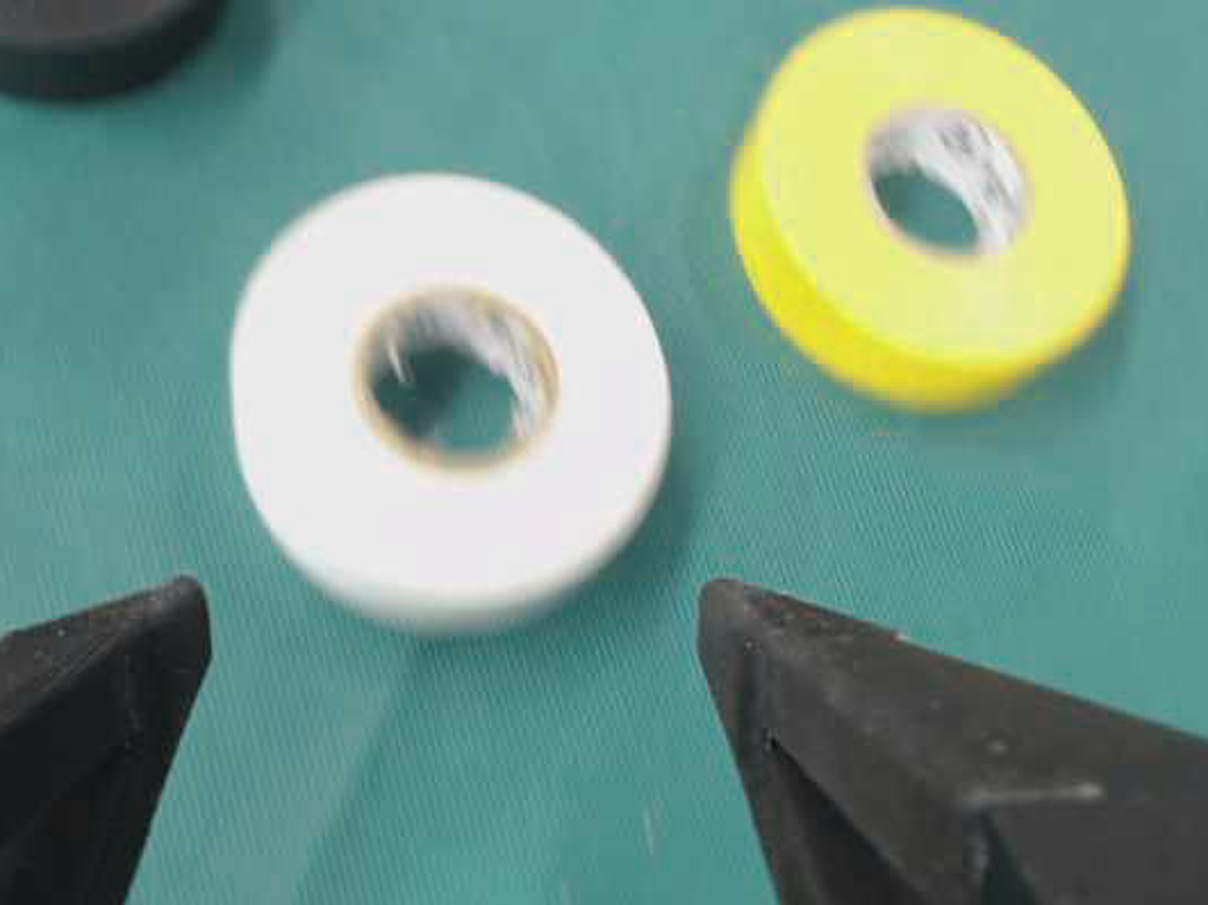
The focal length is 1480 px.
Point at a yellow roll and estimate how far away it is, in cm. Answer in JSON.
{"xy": [831, 253], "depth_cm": 28.0}
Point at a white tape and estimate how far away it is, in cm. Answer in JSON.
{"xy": [604, 419], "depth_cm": 26.0}
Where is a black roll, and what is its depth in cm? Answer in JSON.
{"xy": [46, 35], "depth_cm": 26.8}
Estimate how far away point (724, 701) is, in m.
0.150
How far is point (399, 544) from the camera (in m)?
0.247
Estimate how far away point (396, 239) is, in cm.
26.5
